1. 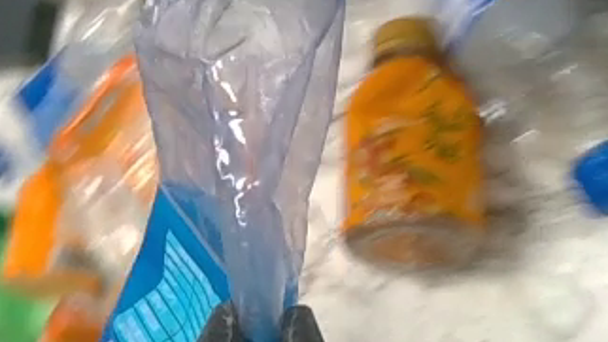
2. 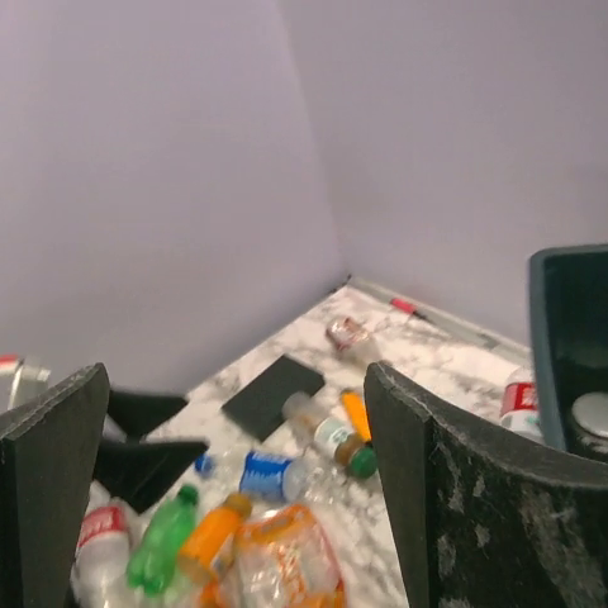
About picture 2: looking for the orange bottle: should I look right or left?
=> Left
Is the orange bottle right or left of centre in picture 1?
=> Right
